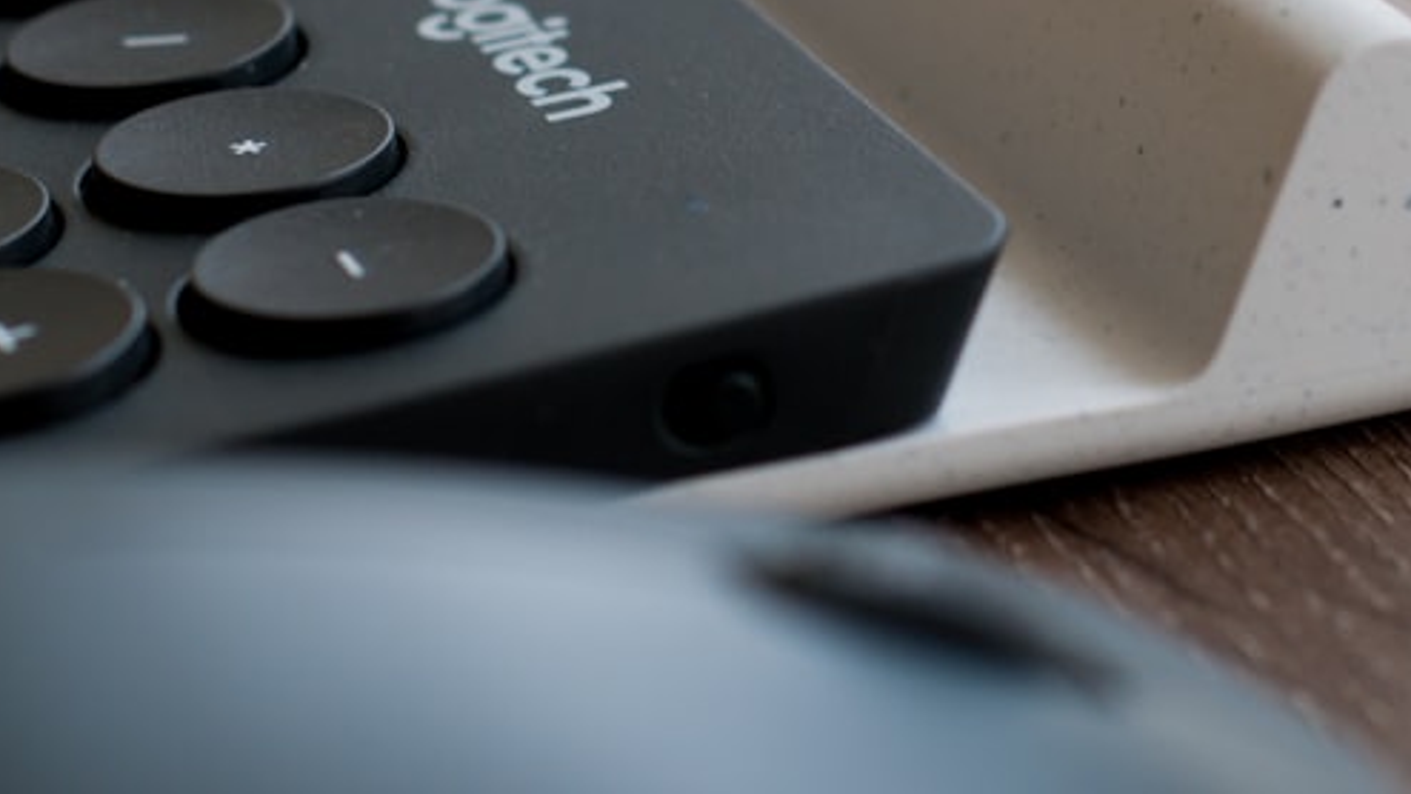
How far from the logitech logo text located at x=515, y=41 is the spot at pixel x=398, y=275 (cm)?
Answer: 2.9
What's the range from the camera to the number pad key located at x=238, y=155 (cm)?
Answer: 23.3
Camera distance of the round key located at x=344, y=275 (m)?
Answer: 0.221
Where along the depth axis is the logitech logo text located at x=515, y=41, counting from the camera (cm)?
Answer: 24.9
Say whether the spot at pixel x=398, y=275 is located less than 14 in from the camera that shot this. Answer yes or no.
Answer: yes
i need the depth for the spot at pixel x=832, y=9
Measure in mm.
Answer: 268
